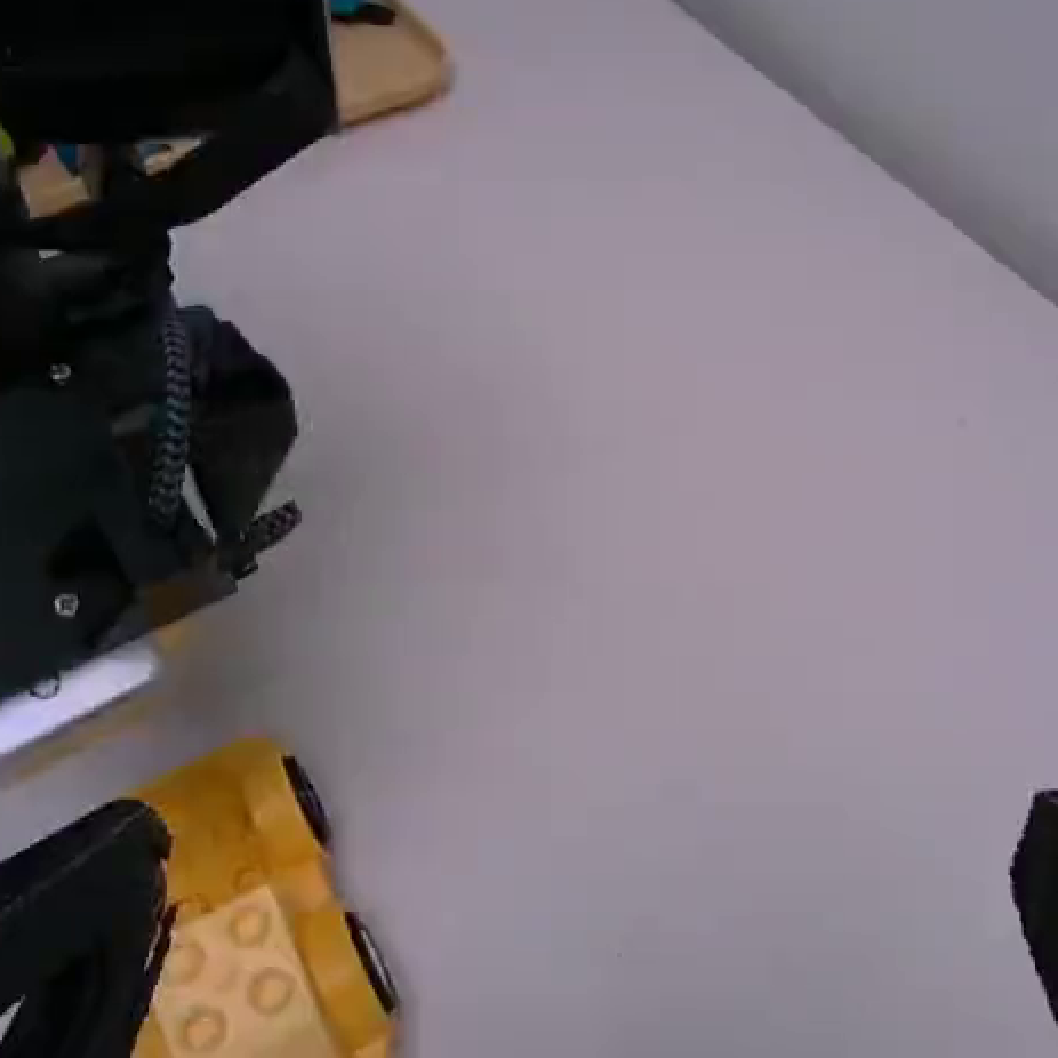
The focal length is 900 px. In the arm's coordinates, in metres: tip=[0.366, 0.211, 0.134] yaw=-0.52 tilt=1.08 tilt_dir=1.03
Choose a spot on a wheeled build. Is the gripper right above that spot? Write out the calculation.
Wheeled build: pixel (247, 967)
Spot straight below the gripper: (571, 1035)
Offset right in the picture ≈ -0.076 m
Offset up in the picture ≈ 0.010 m
Picture right, in the arm's axes = (cos(yaw), sin(yaw)) = (cos(-0.52), sin(-0.52)) = (0.868, -0.497)
Picture up, in the arm's axes = (-sin(yaw), cos(yaw)) = (0.497, 0.868)
Move = offset right × picture right + offset up × picture up = -0.076 × (0.868, -0.497) + 0.010 × (0.497, 0.868) = (-0.061, 0.046) m
New position = tip + move = (0.366, 0.211) + (-0.061, 0.046) = (0.305, 0.257) m
Length of the move = √((-0.061)² + 0.046²) = 0.076 m
Lined up (within 0.02 m)? 0.076 ≥ 0.02, so no
